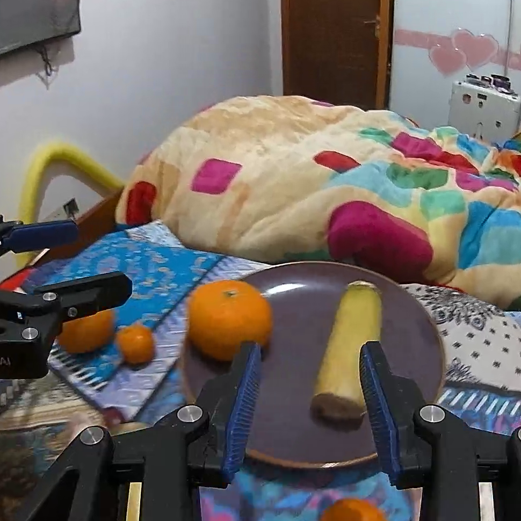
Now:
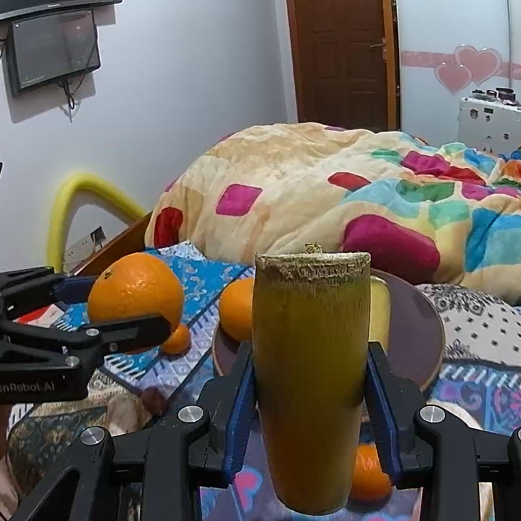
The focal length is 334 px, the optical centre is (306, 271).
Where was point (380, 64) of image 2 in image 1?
[372, 40]
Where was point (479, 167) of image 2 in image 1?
[472, 154]
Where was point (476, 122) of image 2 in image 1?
[468, 107]
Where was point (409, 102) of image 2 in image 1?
[399, 81]
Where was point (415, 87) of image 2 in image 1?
[407, 66]
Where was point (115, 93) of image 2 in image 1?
[95, 60]
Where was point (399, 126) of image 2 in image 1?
[387, 104]
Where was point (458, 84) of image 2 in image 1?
[452, 67]
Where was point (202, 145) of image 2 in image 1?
[181, 117]
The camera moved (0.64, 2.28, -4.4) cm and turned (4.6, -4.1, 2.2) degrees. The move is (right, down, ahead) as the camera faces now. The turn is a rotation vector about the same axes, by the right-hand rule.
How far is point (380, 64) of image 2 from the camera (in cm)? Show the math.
In image 1: (372, 40)
Lens distortion: too large to triangulate
Depth by eye ≈ 216.6 cm
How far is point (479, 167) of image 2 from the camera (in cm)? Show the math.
In image 1: (472, 154)
Lens distortion: too large to triangulate
Depth by eye ≈ 86.0 cm
